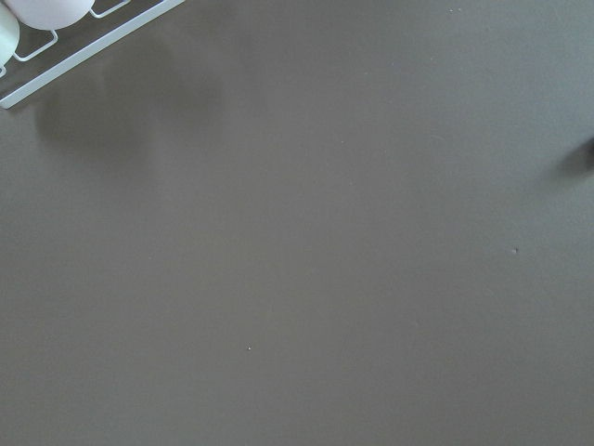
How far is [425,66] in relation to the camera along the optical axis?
0.46 m

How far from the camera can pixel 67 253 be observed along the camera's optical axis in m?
0.41

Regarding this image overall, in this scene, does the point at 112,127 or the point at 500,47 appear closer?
the point at 112,127

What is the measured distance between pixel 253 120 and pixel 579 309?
0.38 meters

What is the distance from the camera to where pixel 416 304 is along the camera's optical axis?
420 mm

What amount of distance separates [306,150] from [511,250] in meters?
0.23

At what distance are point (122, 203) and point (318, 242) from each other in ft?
0.64

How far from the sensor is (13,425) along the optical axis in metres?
0.39

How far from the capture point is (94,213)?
1.379 feet

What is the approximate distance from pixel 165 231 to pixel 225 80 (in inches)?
6.64

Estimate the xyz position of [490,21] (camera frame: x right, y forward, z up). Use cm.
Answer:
(21.4, 47.7, 22.5)

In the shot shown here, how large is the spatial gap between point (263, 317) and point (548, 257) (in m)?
0.29

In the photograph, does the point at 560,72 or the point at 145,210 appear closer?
the point at 145,210

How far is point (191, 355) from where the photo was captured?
402 millimetres

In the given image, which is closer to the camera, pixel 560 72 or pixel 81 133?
pixel 81 133

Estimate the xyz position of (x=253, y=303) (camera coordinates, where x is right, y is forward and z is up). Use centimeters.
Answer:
(-4.2, 41.3, -7.4)

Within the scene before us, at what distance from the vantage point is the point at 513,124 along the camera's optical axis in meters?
0.46

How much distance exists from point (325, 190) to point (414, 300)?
13.9 centimetres

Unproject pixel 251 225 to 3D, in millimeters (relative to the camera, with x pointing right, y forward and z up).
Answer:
(-46, 425, 0)

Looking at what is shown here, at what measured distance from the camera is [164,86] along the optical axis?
446 millimetres

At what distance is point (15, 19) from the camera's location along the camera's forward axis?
1.183 feet
